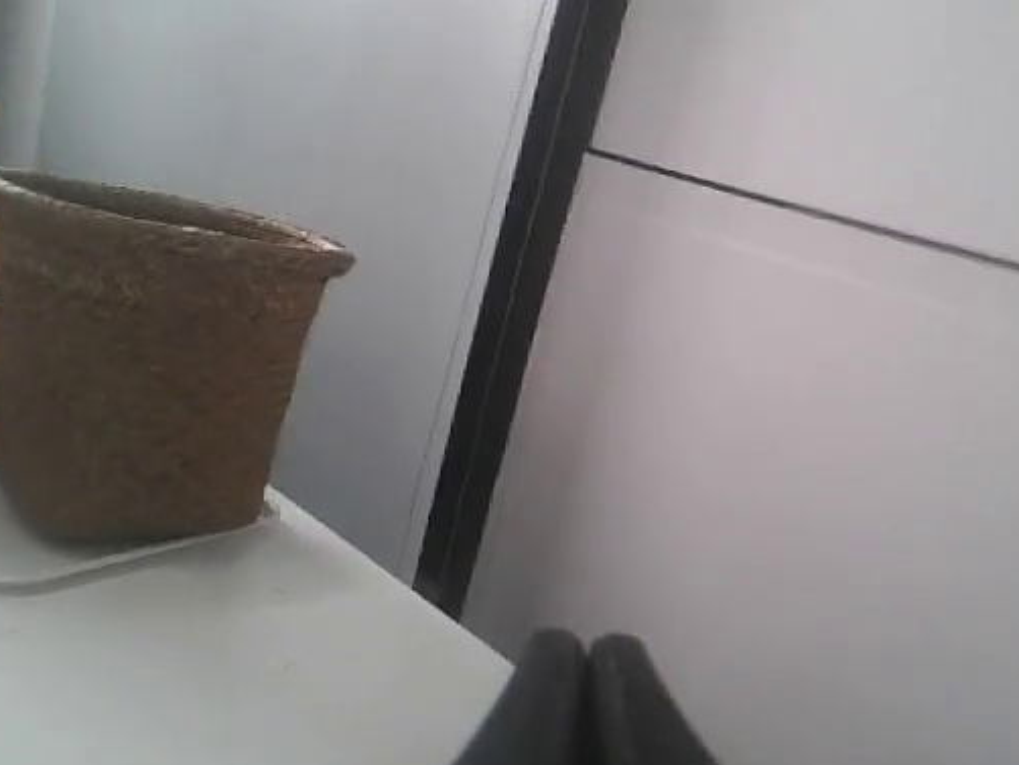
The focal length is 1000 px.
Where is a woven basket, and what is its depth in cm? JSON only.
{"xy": [143, 366], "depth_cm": 64.4}
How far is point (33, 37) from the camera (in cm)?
157.1
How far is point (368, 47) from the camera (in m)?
1.126
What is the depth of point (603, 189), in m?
1.105
